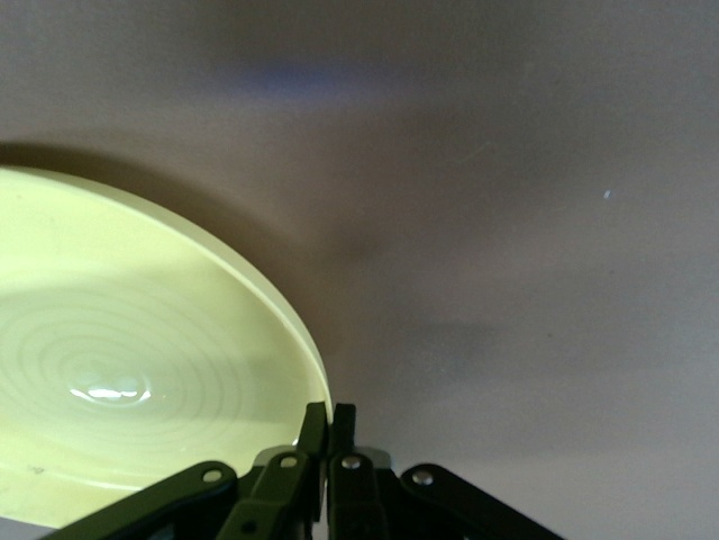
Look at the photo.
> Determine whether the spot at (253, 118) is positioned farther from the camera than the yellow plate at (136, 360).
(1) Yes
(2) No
2
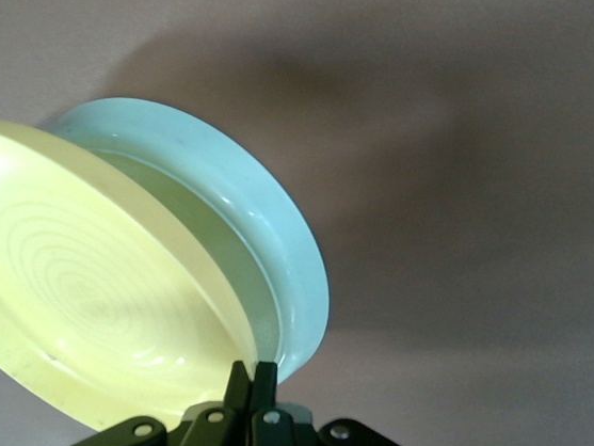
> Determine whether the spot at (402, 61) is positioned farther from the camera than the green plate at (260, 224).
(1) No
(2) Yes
1
